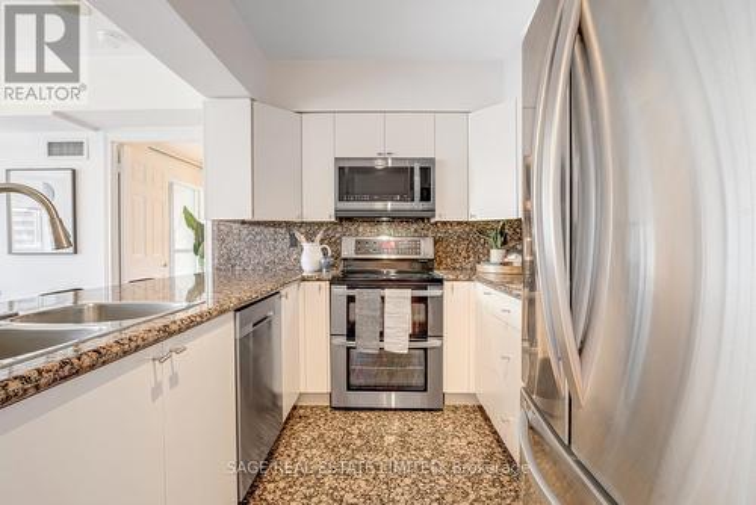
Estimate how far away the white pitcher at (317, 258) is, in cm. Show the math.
Opposite edges: (311, 242), (311, 274)
Actual size ≈ 24.3 cm
Apparent size = 274 − 242 = 32 px
Focal length ≈ 390 px
Depth = focal length × actual size ÷ apparent size = 390 × 24.3 ÷ 32 = 296.2 cm
